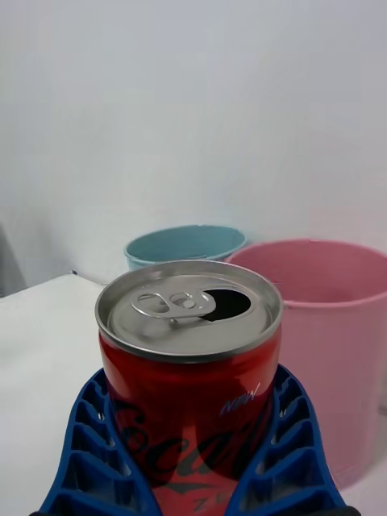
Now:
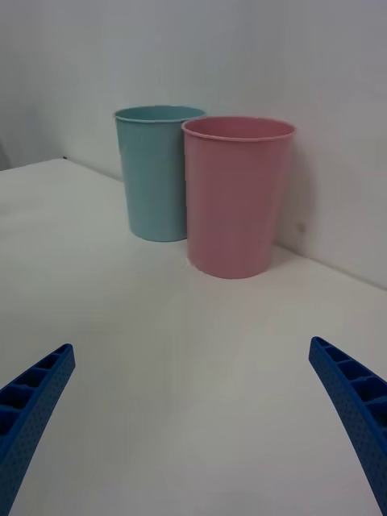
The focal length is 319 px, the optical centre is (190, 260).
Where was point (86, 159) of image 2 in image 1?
[97, 275]
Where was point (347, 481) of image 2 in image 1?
out of view
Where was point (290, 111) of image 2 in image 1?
[375, 236]
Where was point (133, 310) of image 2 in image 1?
out of view
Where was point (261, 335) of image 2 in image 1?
out of view
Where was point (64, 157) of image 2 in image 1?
[73, 271]
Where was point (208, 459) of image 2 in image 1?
out of view
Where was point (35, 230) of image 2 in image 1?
[24, 397]
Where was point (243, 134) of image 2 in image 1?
[306, 266]
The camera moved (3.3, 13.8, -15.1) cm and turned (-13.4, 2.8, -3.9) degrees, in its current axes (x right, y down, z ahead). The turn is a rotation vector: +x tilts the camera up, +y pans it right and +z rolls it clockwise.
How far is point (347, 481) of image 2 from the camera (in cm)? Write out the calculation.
Match in image 1: out of view, so can't triangulate
Depth by eye ≈ 27.3 cm
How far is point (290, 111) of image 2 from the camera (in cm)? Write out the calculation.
Match in image 1: (375, 236)
Lens distortion: small
With the camera's turn undone = (375, 236) rotated by (13.4, -2.8, 3.9) degrees = (365, 173)
Disparity in x = 365 - 290 = 75 px
Pixels from centre = 365 - 190 = 175 px
Depth = (focal length · move right - pixels from centre · move ahead) / disparity = (319 · 3.3 - 175 · (-15.1)) / 75 = (1052.7 - (-2642.5)) / 75 = 3695.2 / 75 = 49.3 cm
